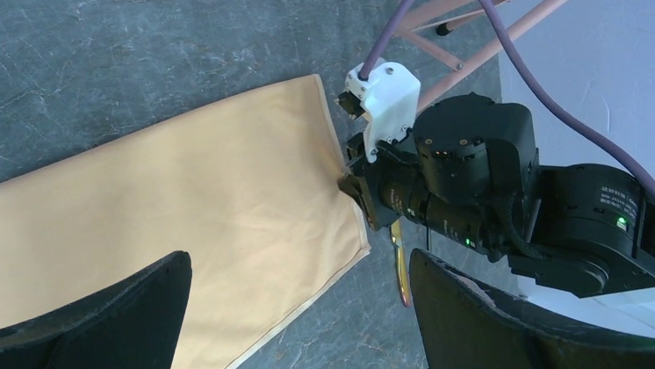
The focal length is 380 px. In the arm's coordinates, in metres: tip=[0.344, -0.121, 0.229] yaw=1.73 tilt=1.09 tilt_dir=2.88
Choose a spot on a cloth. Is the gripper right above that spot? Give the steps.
Cloth: pixel (212, 185)
Where the gripper would land: (139, 244)
Offset right in the picture: about 0.066 m
Offset up in the picture: about 0.054 m
Picture right, in the arm's axes = (cos(yaw), sin(yaw)) = (cos(1.73), sin(1.73)) = (-0.159, 0.987)
Picture up, in the arm's axes = (-sin(yaw), cos(yaw)) = (-0.987, -0.159)
Move = offset right * picture right + offset up * picture up = 0.066 * (-0.159, 0.987) + 0.054 * (-0.987, -0.159) = (-0.064, 0.057) m
New position = tip + move = (0.344, -0.121) + (-0.064, 0.057) = (0.280, -0.064) m
Length of the move = sqrt((-0.064)^2 + 0.057^2) = 0.086 m
Lined up (within 0.02 m)? 0.086 >= 0.02, so no
